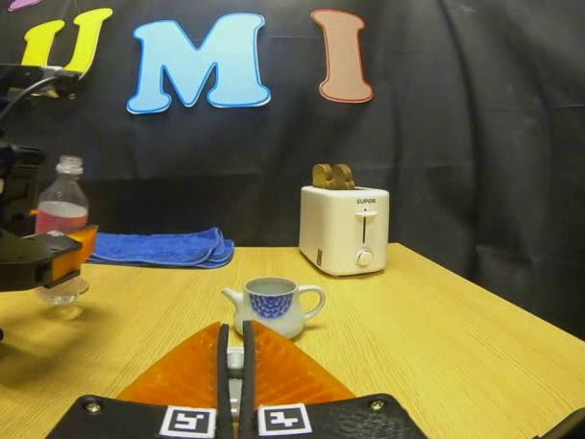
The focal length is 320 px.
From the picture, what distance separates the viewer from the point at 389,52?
2.130ft

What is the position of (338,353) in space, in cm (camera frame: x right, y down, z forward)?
(5.2, 15.2, 28.1)

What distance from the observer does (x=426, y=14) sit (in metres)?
0.605

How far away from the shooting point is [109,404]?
0.061 meters

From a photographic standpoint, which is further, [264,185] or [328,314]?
[264,185]

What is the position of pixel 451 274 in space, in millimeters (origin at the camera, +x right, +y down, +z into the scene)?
(286, 114, 488)

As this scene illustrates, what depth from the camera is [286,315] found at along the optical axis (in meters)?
0.304

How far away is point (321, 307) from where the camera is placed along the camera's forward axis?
1.108 feet

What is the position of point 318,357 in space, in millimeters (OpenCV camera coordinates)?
(31, 154, 275)

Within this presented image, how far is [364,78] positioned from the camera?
2.148 feet

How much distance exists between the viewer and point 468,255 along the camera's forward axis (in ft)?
2.062

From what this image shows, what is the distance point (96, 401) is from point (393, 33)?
902mm

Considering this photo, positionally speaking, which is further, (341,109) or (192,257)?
(341,109)

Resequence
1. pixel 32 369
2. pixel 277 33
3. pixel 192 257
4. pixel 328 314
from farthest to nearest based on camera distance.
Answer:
pixel 277 33 → pixel 192 257 → pixel 328 314 → pixel 32 369

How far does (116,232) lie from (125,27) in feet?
2.027

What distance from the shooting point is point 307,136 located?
66.4cm

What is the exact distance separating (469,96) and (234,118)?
1.870 feet

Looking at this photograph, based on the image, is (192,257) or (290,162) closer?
(192,257)

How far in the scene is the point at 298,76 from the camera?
2.075 ft

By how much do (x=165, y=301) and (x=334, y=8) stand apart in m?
0.836

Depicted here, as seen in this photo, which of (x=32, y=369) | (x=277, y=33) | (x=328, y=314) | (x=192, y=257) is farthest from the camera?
(x=277, y=33)

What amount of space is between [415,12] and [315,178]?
24.50 inches

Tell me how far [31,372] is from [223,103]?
649 mm
